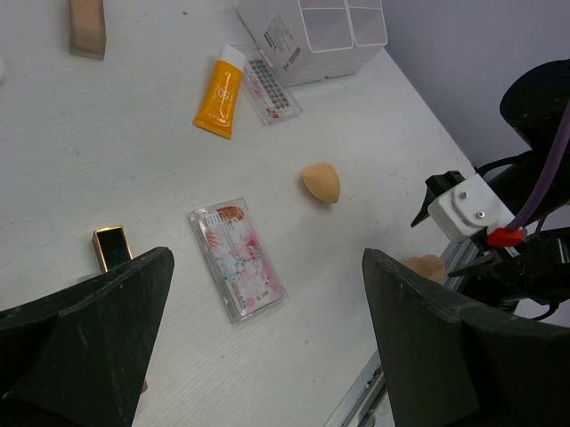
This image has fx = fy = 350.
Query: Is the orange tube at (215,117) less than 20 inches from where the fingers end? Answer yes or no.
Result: yes
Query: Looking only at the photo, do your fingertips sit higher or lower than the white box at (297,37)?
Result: lower
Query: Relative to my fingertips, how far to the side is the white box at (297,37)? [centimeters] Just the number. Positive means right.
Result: 2.7
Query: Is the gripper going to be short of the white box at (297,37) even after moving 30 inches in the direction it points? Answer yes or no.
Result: no
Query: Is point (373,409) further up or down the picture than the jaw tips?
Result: down
